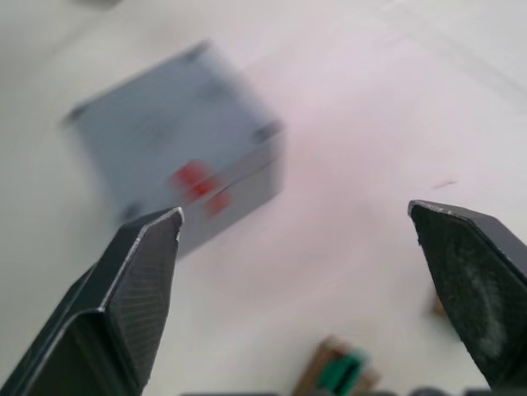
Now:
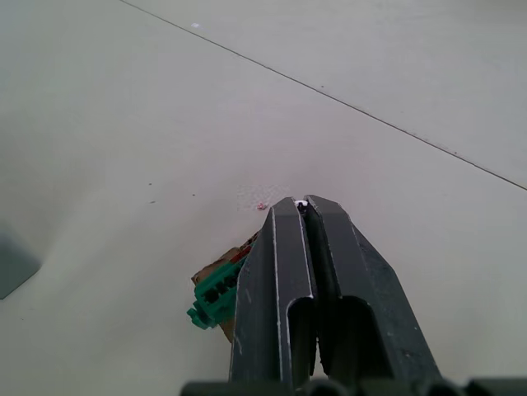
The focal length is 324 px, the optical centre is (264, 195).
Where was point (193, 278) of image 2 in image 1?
moved
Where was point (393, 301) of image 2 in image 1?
on the gripper
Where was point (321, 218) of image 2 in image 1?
on the gripper
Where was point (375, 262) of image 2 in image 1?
on the gripper
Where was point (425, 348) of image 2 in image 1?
on the gripper
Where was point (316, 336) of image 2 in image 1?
on the gripper
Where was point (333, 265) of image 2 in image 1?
on the gripper
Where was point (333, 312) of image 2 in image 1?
on the gripper
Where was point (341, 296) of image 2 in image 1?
on the gripper
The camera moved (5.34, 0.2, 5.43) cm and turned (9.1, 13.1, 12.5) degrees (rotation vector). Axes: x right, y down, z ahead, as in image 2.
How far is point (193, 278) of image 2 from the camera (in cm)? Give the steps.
Same point in image 1: it moved, so can't triangulate
Depth by eye ≈ 10.7 cm
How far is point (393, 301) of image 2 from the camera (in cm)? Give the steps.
Same point in image 1: it moves with the camera, so can't triangulate
Depth by eye ≈ 6.0 cm
